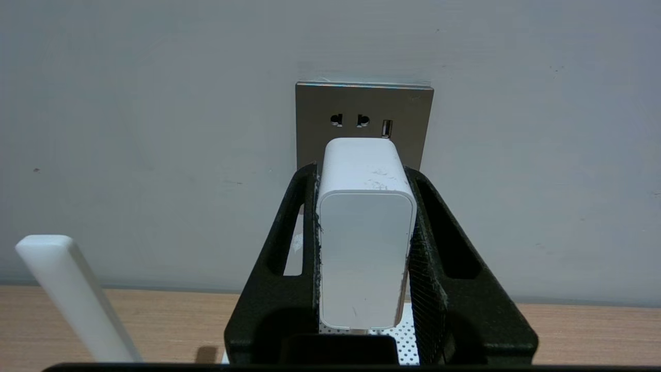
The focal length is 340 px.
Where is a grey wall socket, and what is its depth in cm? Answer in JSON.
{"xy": [364, 110], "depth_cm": 20.1}
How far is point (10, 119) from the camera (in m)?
0.205
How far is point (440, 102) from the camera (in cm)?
20.6
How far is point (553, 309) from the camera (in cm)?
28.5
